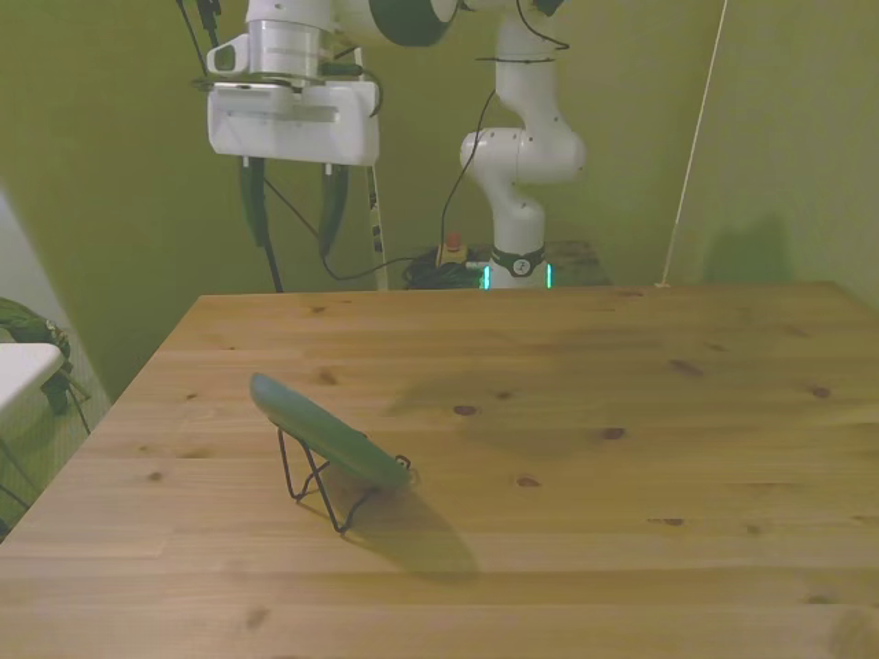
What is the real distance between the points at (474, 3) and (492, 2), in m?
0.037
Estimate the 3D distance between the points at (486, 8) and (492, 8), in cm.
1.1
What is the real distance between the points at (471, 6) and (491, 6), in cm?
3.9
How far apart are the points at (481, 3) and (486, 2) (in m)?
0.012
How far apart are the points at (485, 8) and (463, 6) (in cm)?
4.0
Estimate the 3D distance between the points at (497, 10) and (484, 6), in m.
0.023
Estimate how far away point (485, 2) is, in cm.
85.7
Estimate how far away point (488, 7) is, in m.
0.869
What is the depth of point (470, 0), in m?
0.870
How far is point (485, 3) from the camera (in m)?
0.860
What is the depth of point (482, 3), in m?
0.863
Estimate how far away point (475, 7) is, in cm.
88.5
